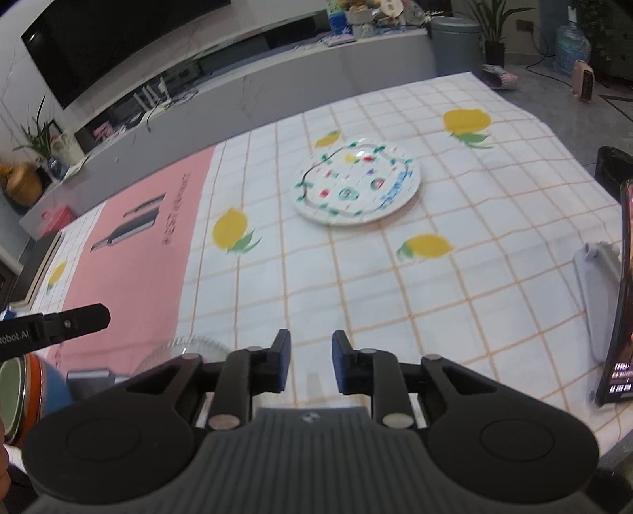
Q: How much further away from here is point (475, 161) than point (353, 369) (millimeters)? No need to be exact. Answer in a sentence.
A: Behind point (353, 369), at a greater camera distance, sits point (475, 161), by 209 mm.
Q: How much further away from here is point (345, 54) than point (247, 155) (millimeters)? No need to be exact. Answer in a sentence.
A: Behind point (247, 155), at a greater camera distance, sits point (345, 54), by 720 mm.
Q: How much further away from here is point (391, 44) than point (427, 82) (millimeters)? No need to be exact. Answer in a sentence.
A: Behind point (427, 82), at a greater camera distance, sits point (391, 44), by 653 mm.
Q: Let me know the depth of point (203, 157). (in millimeters) No need to be exact. Answer in a sentence.
A: Point (203, 157) has a depth from the camera of 495 mm.
